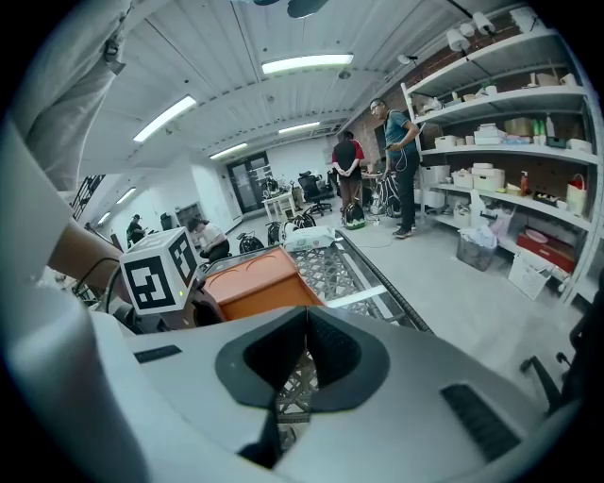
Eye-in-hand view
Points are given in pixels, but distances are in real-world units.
Prompt: What's the distance between the spot at (229, 185) and the spot at (306, 185)?
Response: 3.185 metres

Prompt: What's the distance between the spot at (430, 270) and the spot at (366, 287)?
Response: 1.285 metres

Prompt: What's the distance between the spot at (248, 211) and the spot at (411, 314)?
Response: 5.589 metres

Prompt: the spot at (411, 314) or the spot at (229, 185) nearer to camera
Response: the spot at (411, 314)

